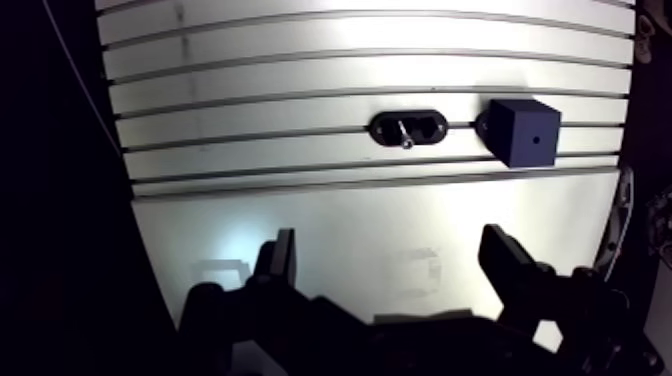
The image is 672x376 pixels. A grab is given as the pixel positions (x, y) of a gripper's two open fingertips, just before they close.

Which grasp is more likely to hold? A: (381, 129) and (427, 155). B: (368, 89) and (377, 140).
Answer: A

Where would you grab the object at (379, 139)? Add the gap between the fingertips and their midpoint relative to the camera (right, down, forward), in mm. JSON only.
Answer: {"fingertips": [[397, 109], [405, 160]], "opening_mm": 69, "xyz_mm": [101, -71, 474]}

